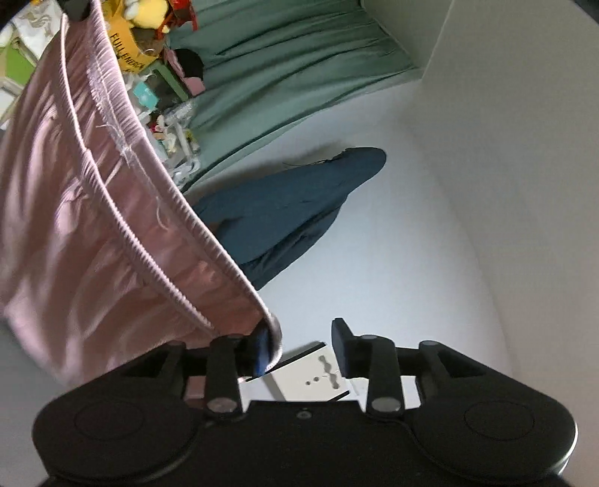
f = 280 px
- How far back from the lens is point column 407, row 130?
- 1.540 metres
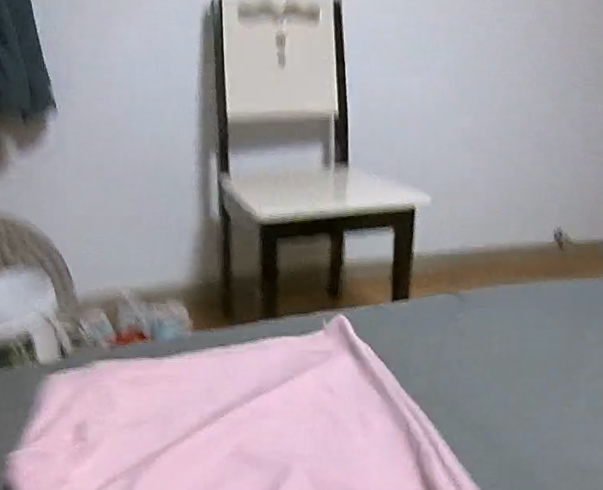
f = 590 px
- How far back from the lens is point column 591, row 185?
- 2.129 metres
